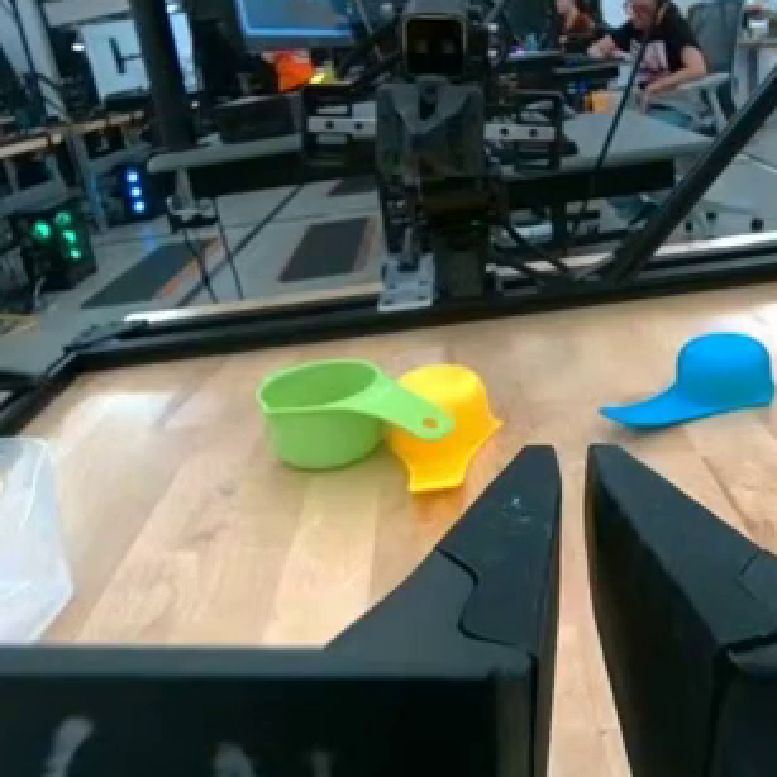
Question: Shifting the green cup @ <310, 431> which way, left or right in the camera view, would widen the horizontal gap between it and the yellow cup @ <449, 385>?
Answer: Left.

Question: In image pixels, stepping by dx = x of the yellow cup @ <449, 385> minus x of the green cup @ <310, 431> moves you which way, left or right?
Answer: Right.

